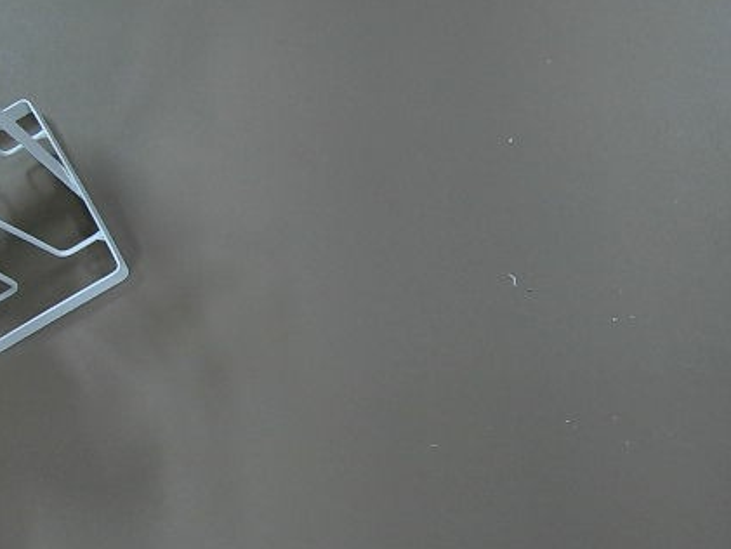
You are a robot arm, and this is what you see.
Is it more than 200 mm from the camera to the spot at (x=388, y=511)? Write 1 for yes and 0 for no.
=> 1
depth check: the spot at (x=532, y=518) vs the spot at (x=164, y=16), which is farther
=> The spot at (x=164, y=16)
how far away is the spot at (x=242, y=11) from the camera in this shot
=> Approximately 526 mm
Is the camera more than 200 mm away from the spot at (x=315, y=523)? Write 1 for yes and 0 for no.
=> 1
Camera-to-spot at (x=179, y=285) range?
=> Approximately 479 mm
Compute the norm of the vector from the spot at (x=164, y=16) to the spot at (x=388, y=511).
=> Approximately 342 mm
